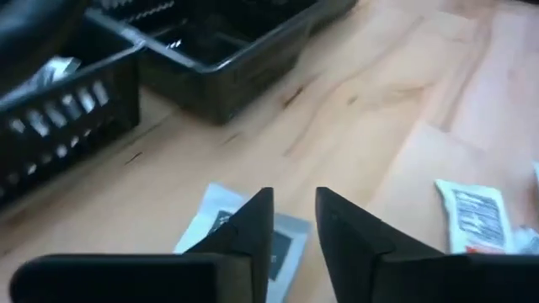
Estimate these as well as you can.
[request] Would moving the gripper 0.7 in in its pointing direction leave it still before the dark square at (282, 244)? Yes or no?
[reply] no
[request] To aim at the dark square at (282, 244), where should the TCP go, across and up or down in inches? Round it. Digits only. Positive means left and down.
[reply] 0, 1
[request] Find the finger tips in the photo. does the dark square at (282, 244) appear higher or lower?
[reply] lower
